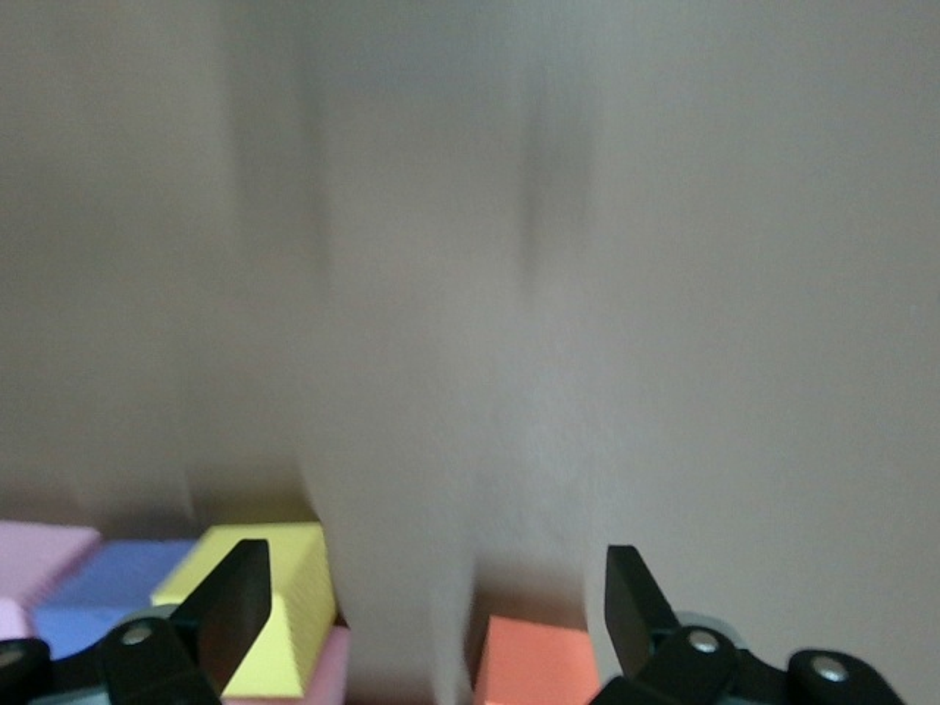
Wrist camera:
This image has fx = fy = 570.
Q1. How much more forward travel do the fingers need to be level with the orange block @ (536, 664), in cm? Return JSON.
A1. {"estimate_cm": 12.7}

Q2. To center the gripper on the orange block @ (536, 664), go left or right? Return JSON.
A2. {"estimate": "right"}

